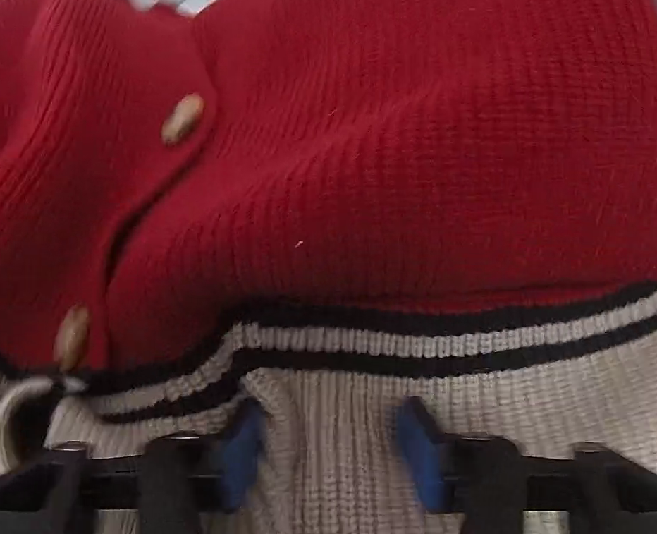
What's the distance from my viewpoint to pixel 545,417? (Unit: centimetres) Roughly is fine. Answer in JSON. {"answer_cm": 12}
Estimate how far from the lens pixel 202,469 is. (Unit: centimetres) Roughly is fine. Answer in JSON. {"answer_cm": 9}
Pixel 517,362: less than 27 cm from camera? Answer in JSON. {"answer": true}
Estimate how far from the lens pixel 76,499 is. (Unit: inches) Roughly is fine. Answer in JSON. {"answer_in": 3}
